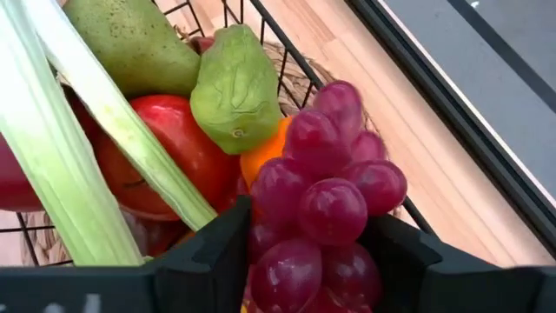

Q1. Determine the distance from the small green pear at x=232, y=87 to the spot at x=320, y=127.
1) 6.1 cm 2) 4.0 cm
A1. 1)

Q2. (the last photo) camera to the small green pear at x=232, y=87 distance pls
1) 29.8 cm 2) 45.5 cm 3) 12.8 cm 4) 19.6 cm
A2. 3)

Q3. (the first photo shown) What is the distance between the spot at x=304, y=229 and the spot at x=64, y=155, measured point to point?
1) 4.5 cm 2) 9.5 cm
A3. 2)

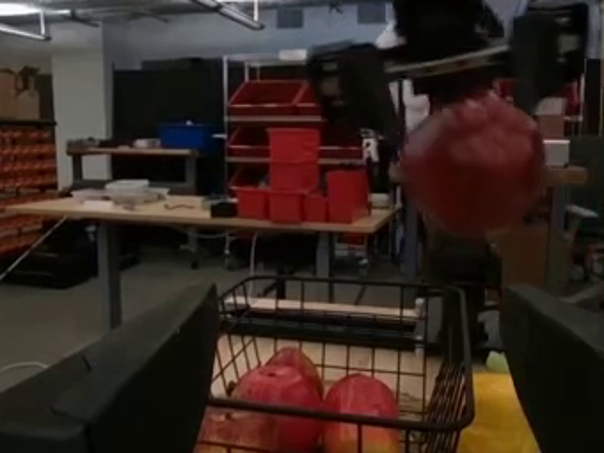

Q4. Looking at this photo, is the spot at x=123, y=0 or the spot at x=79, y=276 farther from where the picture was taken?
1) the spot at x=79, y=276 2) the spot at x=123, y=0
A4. 2)

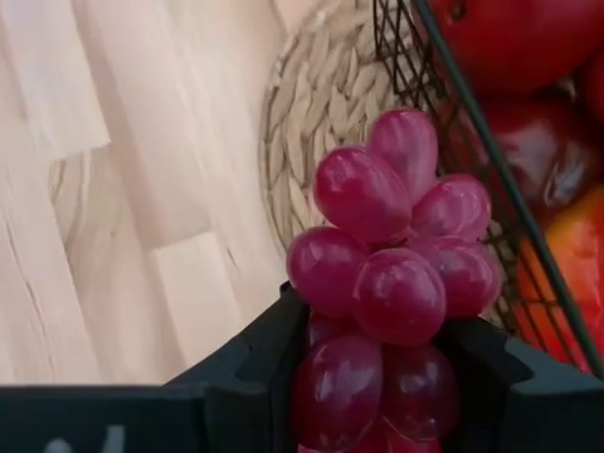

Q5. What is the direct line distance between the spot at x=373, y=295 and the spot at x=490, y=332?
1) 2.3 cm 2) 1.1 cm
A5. 1)

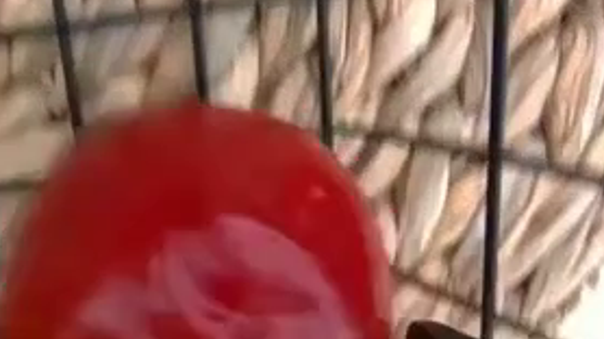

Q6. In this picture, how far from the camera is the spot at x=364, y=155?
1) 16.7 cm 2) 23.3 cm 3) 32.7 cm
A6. 1)

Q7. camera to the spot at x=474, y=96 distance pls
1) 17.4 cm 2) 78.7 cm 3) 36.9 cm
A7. 1)

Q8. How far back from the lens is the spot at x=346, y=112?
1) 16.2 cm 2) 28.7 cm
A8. 1)

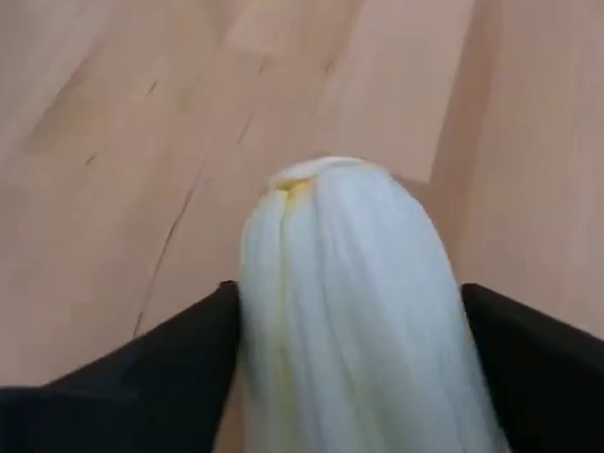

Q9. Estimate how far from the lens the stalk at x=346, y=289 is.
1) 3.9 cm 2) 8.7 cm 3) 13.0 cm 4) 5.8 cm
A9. 2)

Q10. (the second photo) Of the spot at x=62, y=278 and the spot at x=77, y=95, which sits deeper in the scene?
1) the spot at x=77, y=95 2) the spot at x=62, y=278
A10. 1)

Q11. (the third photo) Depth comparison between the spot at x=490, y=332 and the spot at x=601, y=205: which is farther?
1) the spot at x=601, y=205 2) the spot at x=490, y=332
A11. 1)

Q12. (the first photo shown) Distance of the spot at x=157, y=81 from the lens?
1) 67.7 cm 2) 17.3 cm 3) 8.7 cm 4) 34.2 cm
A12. 2)

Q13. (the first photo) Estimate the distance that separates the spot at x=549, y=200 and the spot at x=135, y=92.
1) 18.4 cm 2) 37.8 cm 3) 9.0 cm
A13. 2)

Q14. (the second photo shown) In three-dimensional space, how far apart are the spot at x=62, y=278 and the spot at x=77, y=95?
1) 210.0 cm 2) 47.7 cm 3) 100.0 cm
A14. 1)

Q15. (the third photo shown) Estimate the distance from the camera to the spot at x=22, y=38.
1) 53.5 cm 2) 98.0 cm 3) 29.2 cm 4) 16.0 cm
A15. 3)

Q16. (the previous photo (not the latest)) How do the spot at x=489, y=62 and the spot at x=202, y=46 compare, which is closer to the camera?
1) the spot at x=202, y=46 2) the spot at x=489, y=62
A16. 1)

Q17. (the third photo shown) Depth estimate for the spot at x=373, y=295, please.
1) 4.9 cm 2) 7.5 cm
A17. 2)

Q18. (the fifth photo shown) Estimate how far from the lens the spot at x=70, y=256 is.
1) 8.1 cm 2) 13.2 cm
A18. 2)

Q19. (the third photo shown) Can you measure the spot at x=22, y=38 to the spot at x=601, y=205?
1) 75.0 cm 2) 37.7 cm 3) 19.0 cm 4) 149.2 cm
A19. 2)

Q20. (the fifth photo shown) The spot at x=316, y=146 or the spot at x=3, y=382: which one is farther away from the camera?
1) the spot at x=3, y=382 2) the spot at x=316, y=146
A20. 2)

